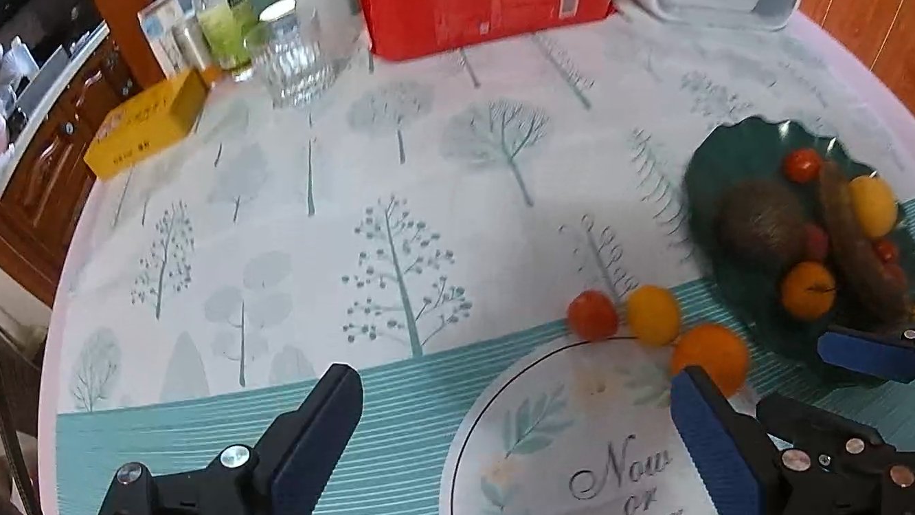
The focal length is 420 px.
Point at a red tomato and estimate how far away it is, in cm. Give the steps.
Location: (591, 316)
Endpoints: (579, 294), (603, 339)
Size in pixels = √((603 - 579)² + (339 - 294)²) = 51 px
True size ≈ 2.9 cm
Depth = focal length × true size / size in pixels = 420 × 2.9 / 51 = 23.9 cm
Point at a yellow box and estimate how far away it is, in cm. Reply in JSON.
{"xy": [161, 114], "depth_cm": 34.2}
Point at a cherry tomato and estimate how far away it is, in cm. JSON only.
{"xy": [801, 163], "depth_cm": 28.4}
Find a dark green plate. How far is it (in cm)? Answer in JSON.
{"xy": [740, 151], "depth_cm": 30.3}
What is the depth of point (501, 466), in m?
0.209
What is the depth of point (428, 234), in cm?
29.0
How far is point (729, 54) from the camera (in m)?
0.414
